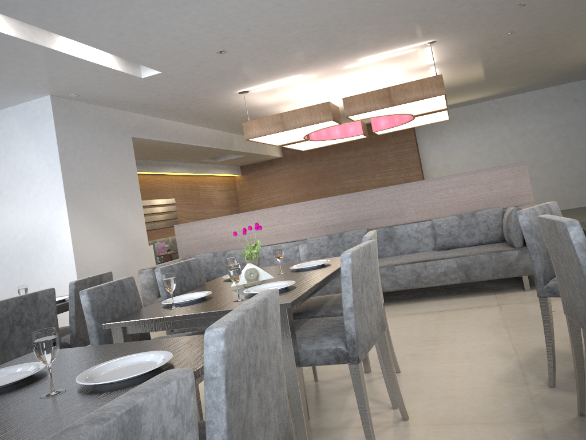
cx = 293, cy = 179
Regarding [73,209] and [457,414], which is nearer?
[457,414]

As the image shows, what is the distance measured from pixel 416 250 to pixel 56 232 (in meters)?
3.54

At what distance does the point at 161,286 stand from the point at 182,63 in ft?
9.11

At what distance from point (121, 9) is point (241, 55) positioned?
1574 millimetres

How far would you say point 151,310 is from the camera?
2.06 m

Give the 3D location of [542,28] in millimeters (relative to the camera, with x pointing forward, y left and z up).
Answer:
(5853, -2883, 1747)

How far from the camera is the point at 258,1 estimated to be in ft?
12.3

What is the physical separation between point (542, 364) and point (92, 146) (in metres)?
4.78

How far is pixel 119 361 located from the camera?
49.0 inches

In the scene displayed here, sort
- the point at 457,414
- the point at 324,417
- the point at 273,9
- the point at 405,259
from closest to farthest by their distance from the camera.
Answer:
1. the point at 457,414
2. the point at 324,417
3. the point at 273,9
4. the point at 405,259

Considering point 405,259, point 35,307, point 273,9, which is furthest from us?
point 405,259

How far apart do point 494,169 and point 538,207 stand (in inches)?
100.0

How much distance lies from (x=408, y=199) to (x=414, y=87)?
1399 millimetres

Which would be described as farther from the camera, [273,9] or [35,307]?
[273,9]

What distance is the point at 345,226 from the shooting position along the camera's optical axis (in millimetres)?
5188

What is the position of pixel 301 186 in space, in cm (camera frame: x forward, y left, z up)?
(1148, -19, -14)

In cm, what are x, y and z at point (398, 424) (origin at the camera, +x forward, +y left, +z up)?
(207, -43, -100)

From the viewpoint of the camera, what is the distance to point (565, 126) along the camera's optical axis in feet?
33.6

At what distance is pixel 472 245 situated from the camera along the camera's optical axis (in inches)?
177

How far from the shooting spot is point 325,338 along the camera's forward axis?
184 centimetres

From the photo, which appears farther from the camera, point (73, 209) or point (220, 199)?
point (220, 199)

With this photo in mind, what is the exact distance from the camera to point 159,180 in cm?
899

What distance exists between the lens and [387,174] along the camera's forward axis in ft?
35.7
